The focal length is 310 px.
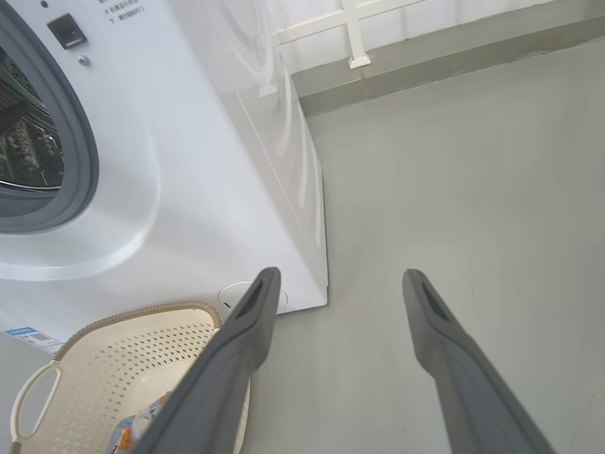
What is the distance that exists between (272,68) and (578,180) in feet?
1.846

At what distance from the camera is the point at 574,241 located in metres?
0.441

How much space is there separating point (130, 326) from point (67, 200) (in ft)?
0.722

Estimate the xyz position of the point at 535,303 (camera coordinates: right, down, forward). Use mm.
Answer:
(325, 107, 404)

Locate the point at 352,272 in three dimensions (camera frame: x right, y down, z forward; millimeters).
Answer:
(88, 81, 549)

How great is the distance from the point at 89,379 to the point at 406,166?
2.306 feet

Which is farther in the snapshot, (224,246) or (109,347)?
(109,347)

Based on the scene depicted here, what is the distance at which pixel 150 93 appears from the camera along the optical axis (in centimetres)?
26.3

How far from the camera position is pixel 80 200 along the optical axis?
365 millimetres

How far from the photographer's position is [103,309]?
503 mm

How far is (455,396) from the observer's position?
6.2cm

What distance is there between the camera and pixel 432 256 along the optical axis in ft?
1.682

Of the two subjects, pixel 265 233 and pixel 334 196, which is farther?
pixel 334 196

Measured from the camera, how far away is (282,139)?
43.0 cm

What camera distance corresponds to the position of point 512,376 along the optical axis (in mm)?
359

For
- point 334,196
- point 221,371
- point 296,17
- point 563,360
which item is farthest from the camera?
point 296,17

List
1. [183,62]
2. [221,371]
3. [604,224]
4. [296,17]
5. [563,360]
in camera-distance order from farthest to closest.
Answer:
[296,17] > [604,224] > [563,360] > [183,62] > [221,371]

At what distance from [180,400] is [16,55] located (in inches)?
12.94

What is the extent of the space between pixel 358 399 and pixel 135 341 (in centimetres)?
35.5

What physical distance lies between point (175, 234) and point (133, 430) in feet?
0.909

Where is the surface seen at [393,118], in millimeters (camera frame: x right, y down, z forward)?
(254, -302, 857)

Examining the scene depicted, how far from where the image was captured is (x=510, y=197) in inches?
21.33

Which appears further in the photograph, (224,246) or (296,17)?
(296,17)
